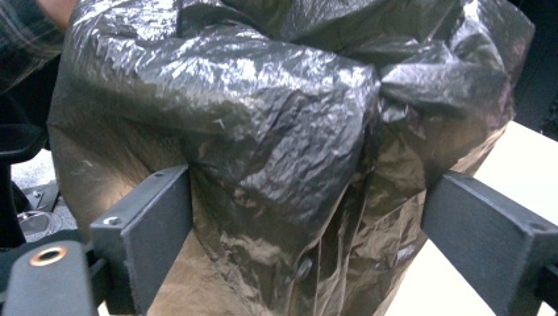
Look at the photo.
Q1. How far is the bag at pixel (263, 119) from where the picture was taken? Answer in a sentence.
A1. The bag at pixel (263, 119) has a depth from the camera of 3.0 in.

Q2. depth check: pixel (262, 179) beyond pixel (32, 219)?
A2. No.

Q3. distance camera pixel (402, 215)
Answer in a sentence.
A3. From the viewpoint of this photo, pixel (402, 215) is 3.8 in away.

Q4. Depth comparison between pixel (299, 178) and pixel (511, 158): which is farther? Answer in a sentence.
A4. Between pixel (299, 178) and pixel (511, 158), the greater distance from the camera belongs to pixel (511, 158).

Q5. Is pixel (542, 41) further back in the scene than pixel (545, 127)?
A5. No.

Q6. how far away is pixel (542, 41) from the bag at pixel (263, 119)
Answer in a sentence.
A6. The bag at pixel (263, 119) and pixel (542, 41) are 65.9 in apart.

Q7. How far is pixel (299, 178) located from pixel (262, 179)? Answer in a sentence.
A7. From pixel (299, 178) to pixel (262, 179) it is 0.4 in.

